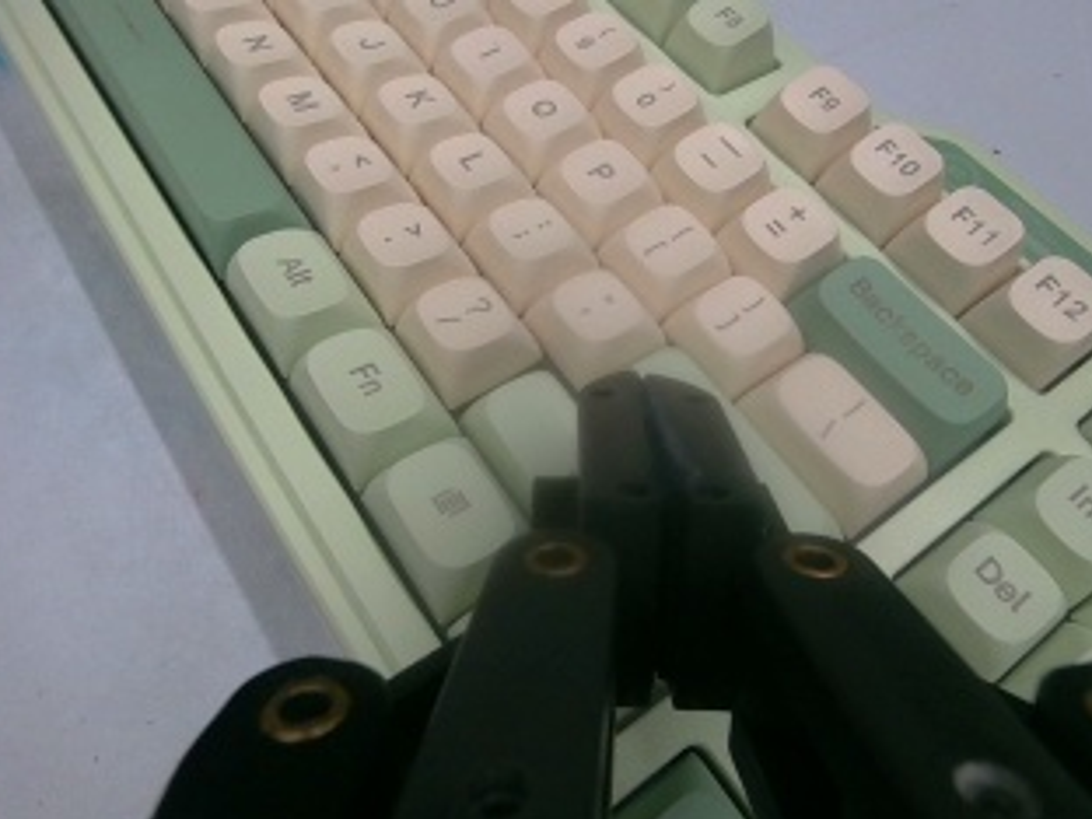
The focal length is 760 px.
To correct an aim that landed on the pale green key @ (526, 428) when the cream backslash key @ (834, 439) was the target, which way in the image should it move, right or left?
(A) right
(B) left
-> (A)
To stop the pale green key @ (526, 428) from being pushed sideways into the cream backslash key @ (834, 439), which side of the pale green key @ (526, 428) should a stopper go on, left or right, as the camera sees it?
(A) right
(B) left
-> (A)
